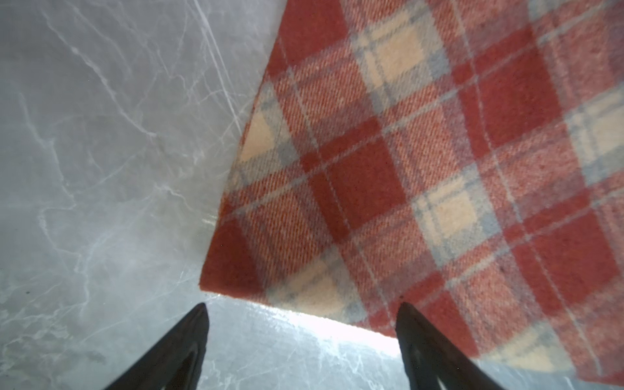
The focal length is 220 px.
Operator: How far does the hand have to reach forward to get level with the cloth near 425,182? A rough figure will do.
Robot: 2 in
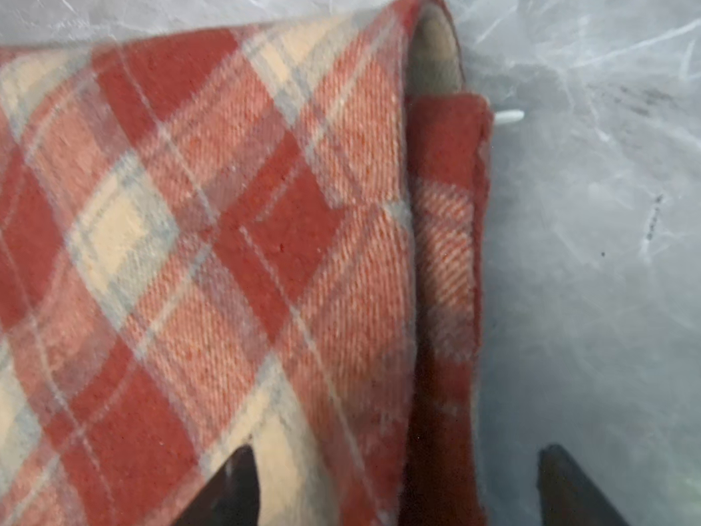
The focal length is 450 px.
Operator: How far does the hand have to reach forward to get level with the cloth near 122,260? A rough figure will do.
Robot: 3 in
